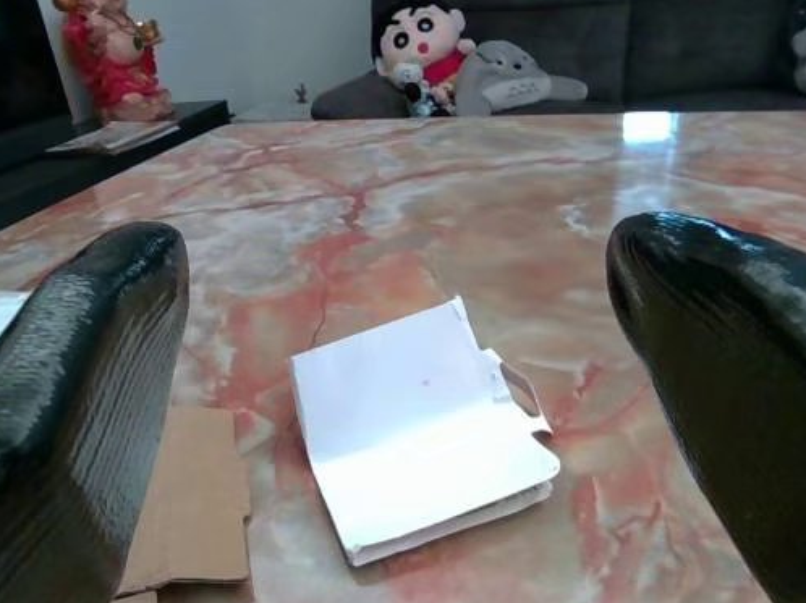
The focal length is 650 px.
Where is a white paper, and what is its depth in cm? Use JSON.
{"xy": [416, 430], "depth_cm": 27.6}
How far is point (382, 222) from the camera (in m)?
0.524
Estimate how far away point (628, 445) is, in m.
0.268
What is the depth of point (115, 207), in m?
0.660
